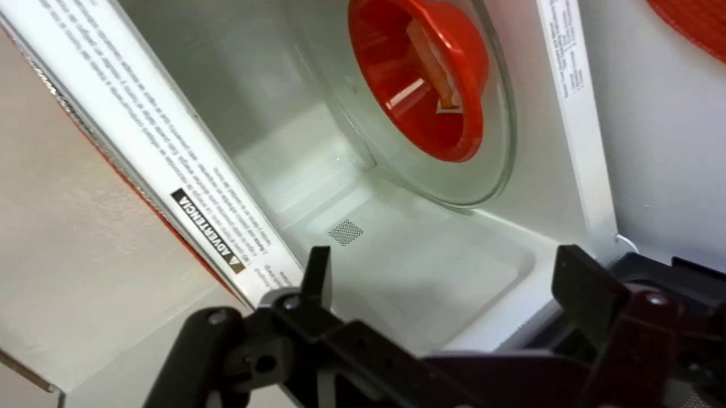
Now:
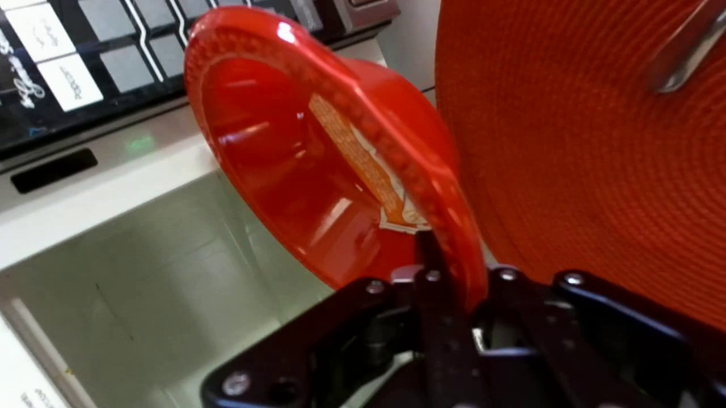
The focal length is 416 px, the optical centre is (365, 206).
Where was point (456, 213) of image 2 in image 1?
moved
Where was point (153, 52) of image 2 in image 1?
out of view
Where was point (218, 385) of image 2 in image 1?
on the gripper
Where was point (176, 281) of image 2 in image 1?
[224, 51]
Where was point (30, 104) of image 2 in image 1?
out of view
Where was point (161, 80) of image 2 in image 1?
out of view
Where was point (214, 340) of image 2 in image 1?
[268, 119]
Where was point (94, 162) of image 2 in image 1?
out of view
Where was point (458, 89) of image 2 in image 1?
out of view
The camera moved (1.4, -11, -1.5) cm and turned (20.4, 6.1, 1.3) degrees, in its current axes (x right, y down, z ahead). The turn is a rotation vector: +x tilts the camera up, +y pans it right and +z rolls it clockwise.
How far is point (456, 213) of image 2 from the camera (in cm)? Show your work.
Same point in image 1: it moved, so can't triangulate
Depth by eye ≈ 11.2 cm
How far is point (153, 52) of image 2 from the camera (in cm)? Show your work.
Same point in image 1: out of view, so can't triangulate
Depth by eye ≈ 17.9 cm
